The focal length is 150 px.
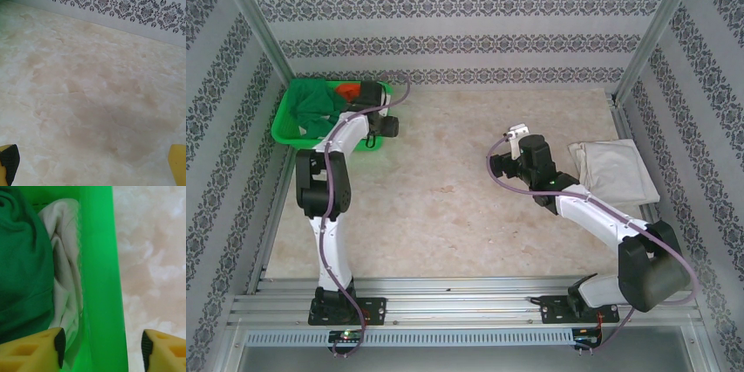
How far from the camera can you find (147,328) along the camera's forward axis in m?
0.161

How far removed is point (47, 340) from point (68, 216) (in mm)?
97

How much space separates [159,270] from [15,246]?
0.466ft

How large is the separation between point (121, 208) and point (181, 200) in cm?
7.1

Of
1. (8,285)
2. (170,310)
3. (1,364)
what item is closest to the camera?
(1,364)

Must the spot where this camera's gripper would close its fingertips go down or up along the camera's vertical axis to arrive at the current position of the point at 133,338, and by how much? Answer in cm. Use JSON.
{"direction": "down", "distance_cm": 3.0}

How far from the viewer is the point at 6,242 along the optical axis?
111 mm

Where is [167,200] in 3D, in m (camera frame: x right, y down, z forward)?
(0.088, -0.093, 0.175)

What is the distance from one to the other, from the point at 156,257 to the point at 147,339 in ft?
0.370

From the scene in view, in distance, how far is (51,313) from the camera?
12.2 cm

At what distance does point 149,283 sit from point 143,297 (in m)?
0.016

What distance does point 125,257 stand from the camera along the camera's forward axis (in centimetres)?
17.2

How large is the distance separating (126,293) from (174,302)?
0.053m

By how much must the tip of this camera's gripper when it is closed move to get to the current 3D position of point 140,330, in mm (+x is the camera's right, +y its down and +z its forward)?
(45, 21, 68)

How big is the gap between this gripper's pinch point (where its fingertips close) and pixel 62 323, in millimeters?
45

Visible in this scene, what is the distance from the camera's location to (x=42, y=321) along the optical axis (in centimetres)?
11.8

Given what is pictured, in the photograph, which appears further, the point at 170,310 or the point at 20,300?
the point at 170,310

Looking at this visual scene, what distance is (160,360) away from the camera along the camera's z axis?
2.54 inches

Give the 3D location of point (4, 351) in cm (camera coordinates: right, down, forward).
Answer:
(-3.7, 3.1, 6.6)

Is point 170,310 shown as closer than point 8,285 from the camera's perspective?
No

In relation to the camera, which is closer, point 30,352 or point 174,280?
point 30,352

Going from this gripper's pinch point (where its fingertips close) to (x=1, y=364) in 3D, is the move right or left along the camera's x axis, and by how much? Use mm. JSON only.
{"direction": "left", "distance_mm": 42}

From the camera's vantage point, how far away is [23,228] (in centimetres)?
11.7

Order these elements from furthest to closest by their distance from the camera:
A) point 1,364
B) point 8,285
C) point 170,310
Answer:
point 170,310
point 8,285
point 1,364

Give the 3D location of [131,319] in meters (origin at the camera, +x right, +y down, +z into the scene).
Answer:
(0.042, 0.045, 0.164)

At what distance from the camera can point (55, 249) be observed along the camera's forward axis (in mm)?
134

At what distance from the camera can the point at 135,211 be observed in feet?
0.581
